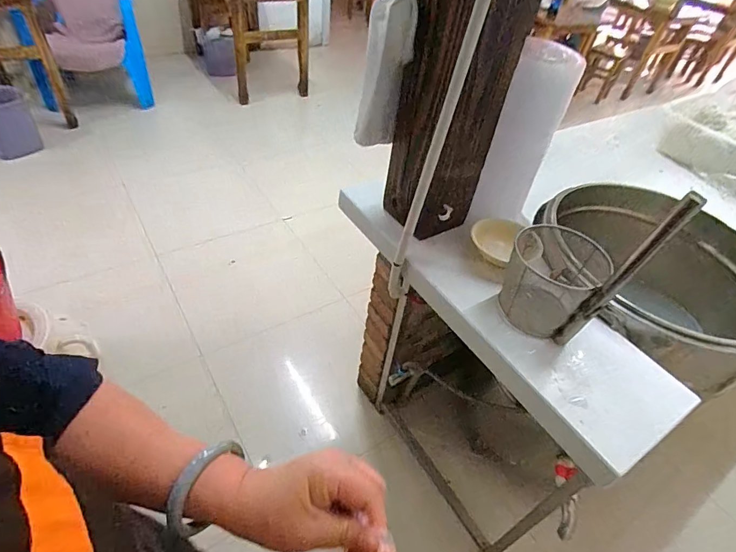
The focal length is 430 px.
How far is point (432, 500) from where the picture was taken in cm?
138.7

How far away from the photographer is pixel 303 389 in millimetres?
1842

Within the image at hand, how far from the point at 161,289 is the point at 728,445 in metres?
2.165

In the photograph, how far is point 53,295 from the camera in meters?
1.621

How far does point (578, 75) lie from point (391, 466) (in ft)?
4.160

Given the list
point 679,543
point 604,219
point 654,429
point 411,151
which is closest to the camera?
point 654,429

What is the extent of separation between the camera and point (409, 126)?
88.0 cm

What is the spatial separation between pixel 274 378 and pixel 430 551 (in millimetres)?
880

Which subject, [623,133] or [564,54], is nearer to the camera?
[564,54]

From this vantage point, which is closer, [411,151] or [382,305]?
[411,151]

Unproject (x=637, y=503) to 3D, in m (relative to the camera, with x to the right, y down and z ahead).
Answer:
(0.907, 0.766, 1.414)

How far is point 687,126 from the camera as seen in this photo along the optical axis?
1.330 metres

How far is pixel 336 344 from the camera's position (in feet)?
6.188

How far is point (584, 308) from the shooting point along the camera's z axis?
700mm

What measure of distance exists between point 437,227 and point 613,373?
0.447m

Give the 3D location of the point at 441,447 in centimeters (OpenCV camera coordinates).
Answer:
(24.7, 57.6, 142.6)

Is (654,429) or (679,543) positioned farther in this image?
(679,543)

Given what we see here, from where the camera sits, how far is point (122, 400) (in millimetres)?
348

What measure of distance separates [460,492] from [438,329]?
21.15 inches

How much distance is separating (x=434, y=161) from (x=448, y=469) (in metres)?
1.067

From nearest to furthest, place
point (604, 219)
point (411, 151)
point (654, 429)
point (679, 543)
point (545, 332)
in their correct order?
1. point (654, 429)
2. point (545, 332)
3. point (411, 151)
4. point (604, 219)
5. point (679, 543)

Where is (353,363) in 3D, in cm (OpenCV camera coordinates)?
(-6.5, 39.2, 189.8)

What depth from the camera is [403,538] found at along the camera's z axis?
4.445 ft
